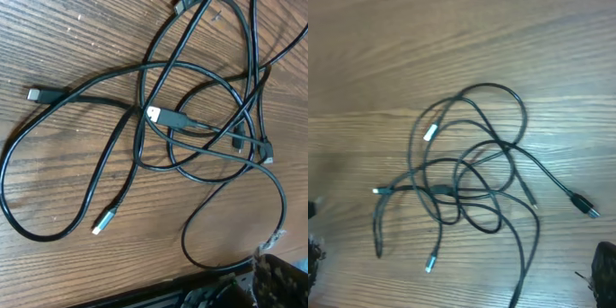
The knot near x=188, y=126 lies at roughly 28.8 cm from the camera.
The arm's lateral step to align the jaws with the knot near x=188, y=126 is 7.2 cm right.
